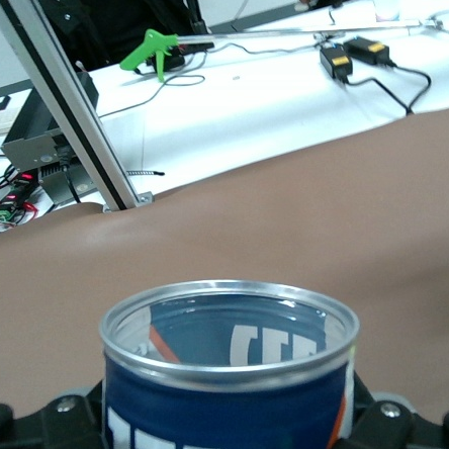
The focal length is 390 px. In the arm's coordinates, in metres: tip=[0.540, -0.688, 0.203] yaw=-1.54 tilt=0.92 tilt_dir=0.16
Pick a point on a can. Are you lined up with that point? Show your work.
Can: pixel (229, 387)
Spot straight below the gripper: (238, 377)
Error right in the image ≈ 0.017 m, ignoring height (the point only appears left of the landing spot because of the viewpoint)
Error up in the image ≈ -0.040 m
Image right, in the arm's axes = (cos(yaw), sin(yaw)) = (cos(-1.54), sin(-1.54)) = (0.031, -1.000)
Image up, in the arm's axes = (-sin(yaw), cos(yaw)) = (1.000, 0.031)
Move = error right × image right + error up × image up = 0.017 × (0.031, -1.000) + (-0.040) × (1.000, 0.031) = (-0.039, -0.018) m
Target = tip + move = (0.540, -0.688) + (-0.039, -0.018) = (0.501, -0.706) m
Distance to move = √((-0.039)² + (-0.018)²) = 0.043 m
Lined up (within 0.02 m)? 0.043 ≥ 0.02, so no
